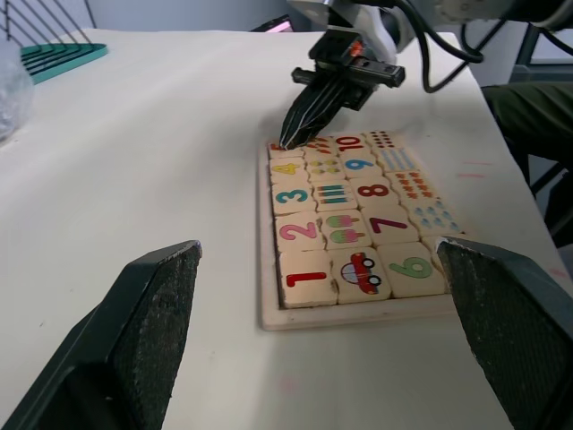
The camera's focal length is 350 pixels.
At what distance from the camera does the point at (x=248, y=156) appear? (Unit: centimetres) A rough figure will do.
30 cm
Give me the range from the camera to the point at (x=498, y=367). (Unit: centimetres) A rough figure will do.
7 cm
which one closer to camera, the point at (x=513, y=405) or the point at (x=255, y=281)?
The point at (x=513, y=405)
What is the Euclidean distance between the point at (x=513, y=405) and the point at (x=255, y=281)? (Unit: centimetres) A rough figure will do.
13 cm
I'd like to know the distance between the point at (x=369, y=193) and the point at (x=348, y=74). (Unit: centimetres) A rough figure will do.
11 cm
